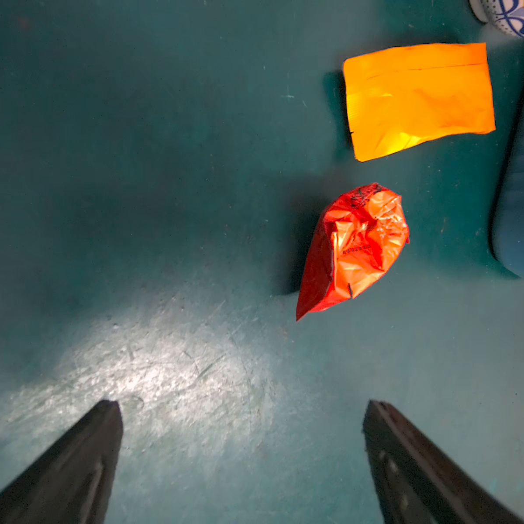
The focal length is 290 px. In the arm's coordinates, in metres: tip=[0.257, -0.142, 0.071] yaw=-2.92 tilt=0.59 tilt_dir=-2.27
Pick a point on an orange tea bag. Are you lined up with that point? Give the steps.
Orange tea bag: pixel (418, 90)
Where the gripper would land: (188, 345)
Gap right in the picture ≈ 0.141 m
Gap up in the picture ≈ 0.133 m
Picture right, in the arm's axes = (cos(yaw), sin(yaw)) = (cos(-2.92), sin(-2.92)) = (-0.976, -0.220)
Picture up, in the arm's axes = (-sin(yaw), cos(yaw)) = (0.220, -0.976)
Move = gap right × picture right + gap up × picture up = 0.141 × (-0.976, -0.220) + 0.133 × (0.220, -0.976) = (-0.108, -0.161) m
New position = tip + move = (0.257, -0.142) + (-0.108, -0.161) = (0.149, -0.303) m
Length of the move = √((-0.108)² + (-0.161)²) = 0.194 m
Lined up (within 0.02 m)? 0.194 ≥ 0.02, so no
